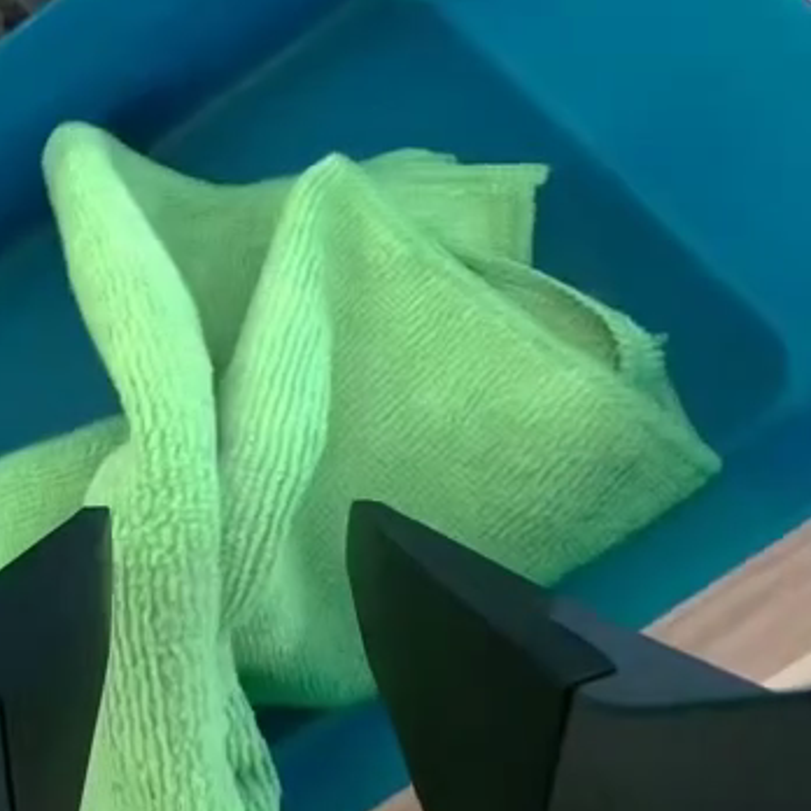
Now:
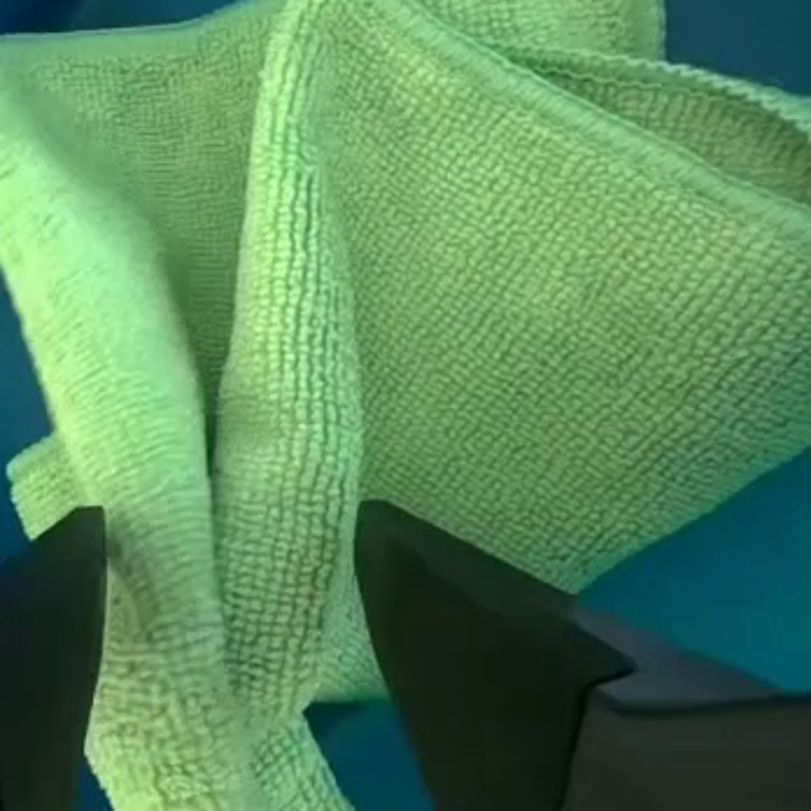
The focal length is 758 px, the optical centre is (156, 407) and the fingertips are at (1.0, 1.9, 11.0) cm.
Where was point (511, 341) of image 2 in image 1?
[413, 427]
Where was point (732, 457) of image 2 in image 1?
[551, 535]
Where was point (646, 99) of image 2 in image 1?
[517, 290]
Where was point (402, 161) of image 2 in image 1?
[357, 292]
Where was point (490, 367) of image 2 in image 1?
[396, 443]
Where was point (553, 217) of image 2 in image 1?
[452, 347]
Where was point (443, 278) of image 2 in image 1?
[372, 375]
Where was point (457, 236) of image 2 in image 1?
[386, 349]
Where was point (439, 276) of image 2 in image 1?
[369, 373]
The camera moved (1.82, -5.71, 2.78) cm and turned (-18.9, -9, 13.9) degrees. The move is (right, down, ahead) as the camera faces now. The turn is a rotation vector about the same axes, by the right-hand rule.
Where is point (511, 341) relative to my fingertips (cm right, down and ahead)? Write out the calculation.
Same point in image 1: (413, 427)
Lens distortion: small
With the camera's turn undone = (413, 427) rotated by (18.9, 9, -13.9) degrees = (540, 74)
Disparity in y = 74 − 341 = -267 px
Pixels from centre = 74 − 407 = -333 px
Depth = (focal length × move down − pixels from centre × move ahead) ÷ disparity = (758 × (-5.71) − (-333) × 2.78) ÷ (-267) = (-4328.18 − (-925.74)) ÷ (-267) = -3402.44 ÷ (-267) = 12.7 cm
Right of the camera = (x − centre x) × depth ÷ focal length = (511 − 156) × 12.7 ÷ 758 = 5.9 cm
Down from the camera = (y − centre y) × depth ÷ focal length = (341 − 407) × 12.7 ÷ 758 = -1.1 cm
Offset = (right, down, depth) − fingertips = (5.9, -1.1, 12.7) − (1.0, 1.9, 11.0) = (4.9, -3.0, 1.7) cm
Between the fingers? no
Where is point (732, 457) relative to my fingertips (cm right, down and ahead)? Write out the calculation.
Same point in image 1: (551, 535)
Lens distortion: small
With the camera's turn undone = (551, 535) rotated by (18.9, 9, -13.9) degrees = (718, 157)
Disparity in y = 157 − 457 = -300 px
Pixels from centre = 157 − 407 = -250 px
Depth = (focal length × move down − pixels from centre × move ahead) ÷ disparity = (758 × (-5.71) − (-250) × 2.78) ÷ (-300) = (-4328.18 − (-695)) ÷ (-300) = -3633.18 ÷ (-300) = 12.1 cm
Right of the camera = (x − centre x) × depth ÷ focal length = (732 − 156) × 12.1 ÷ 758 = 9.2 cm
Down from the camera = (y − centre y) × depth ÷ focal length = (457 − 407) × 12.1 ÷ 758 = 0.8 cm
Offset = (right, down, depth) − fingertips = (9.2, 0.8, 12.1) − (1.0, 1.9, 11.0) = (8.2, -1.1, 1.1) cm
Between the fingers? no
